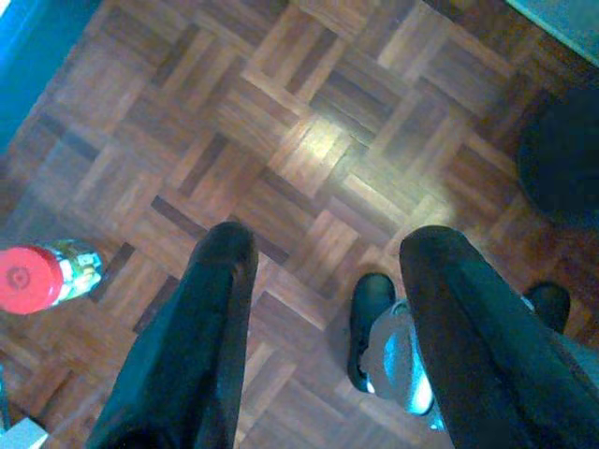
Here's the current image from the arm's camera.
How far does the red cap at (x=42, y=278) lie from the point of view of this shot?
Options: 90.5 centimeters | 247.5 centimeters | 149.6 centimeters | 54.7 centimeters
54.7 centimeters
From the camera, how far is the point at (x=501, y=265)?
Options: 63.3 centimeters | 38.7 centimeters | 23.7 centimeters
63.3 centimeters
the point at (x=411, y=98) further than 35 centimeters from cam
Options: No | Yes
Yes
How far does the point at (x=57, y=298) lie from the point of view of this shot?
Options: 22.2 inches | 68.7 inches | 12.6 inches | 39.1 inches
22.2 inches
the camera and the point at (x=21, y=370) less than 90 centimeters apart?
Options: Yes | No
Yes
